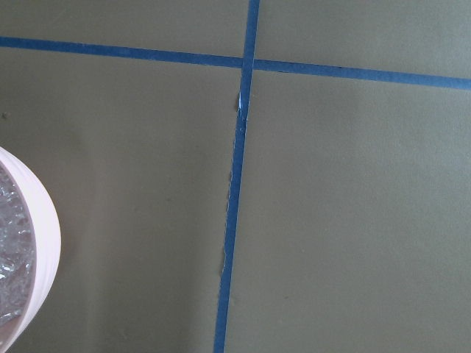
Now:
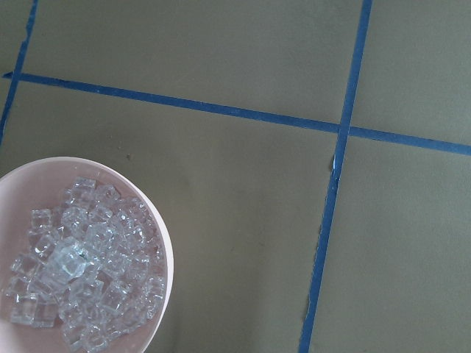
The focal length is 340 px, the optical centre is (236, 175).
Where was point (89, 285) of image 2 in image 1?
out of view
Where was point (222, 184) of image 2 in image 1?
[118, 137]
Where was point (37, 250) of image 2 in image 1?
out of view
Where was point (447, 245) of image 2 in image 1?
[362, 179]
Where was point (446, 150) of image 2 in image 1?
[356, 77]
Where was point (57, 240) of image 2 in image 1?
out of view
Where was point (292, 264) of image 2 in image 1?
[203, 217]
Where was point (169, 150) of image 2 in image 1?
[52, 103]
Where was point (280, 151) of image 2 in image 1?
[179, 94]
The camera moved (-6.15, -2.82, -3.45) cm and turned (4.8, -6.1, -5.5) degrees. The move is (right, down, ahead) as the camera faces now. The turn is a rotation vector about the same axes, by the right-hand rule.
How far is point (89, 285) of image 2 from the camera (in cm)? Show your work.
In image 1: out of view, so can't triangulate
Depth ≈ 34.2 cm
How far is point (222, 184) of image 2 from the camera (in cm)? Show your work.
In image 1: (118, 137)
Lens distortion: small
Corrected for the turn = (118, 137) rotated by (-4.8, 6.1, 5.5) degrees = (161, 157)
Disparity in x = 161 − 222 = -61 px
Pixels from centre = 161 − 236 = -75 px
Depth = (focal length × move right − pixels from centre × move ahead) ÷ disparity = (340 × (-6.15) − (-75) × (-3.45)) ÷ (-61) = (-2091 − 258.75) ÷ (-61) = -2349.75 ÷ (-61) = 38.5 cm
